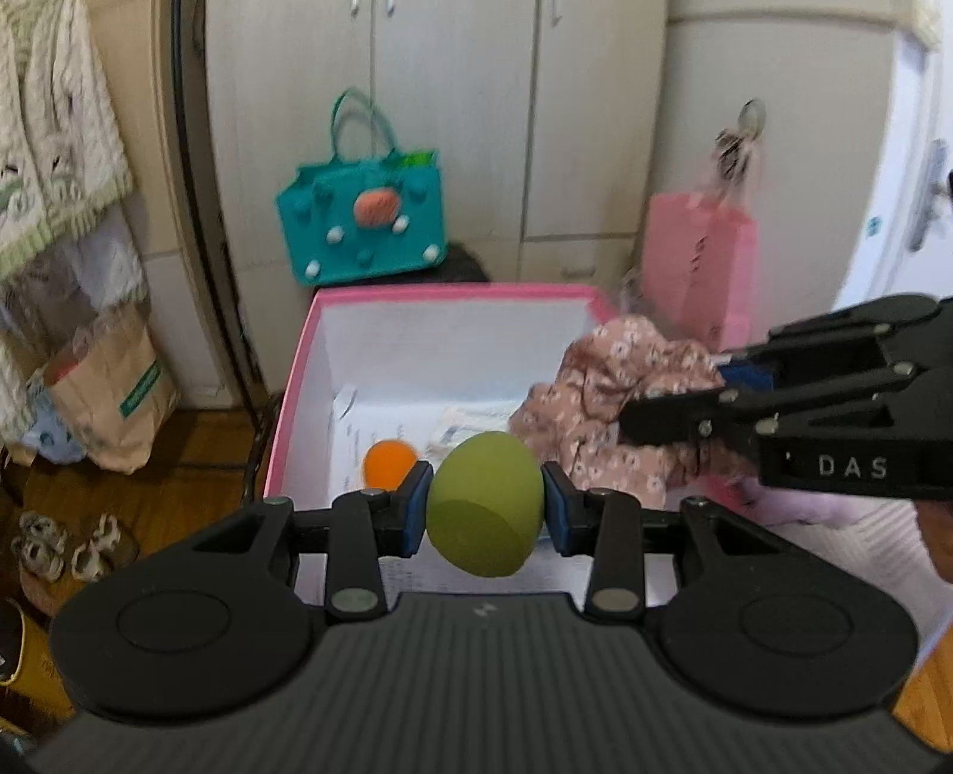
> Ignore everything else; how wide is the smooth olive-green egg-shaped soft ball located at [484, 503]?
The smooth olive-green egg-shaped soft ball located at [484, 503]: about 36mm.
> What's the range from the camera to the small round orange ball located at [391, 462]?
It's about 273mm away.
